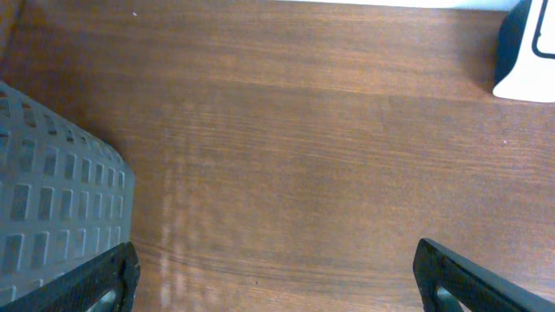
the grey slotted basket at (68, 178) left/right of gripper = left
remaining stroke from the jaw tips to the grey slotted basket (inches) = 6
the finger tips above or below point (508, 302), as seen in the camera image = above
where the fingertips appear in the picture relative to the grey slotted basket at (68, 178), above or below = below
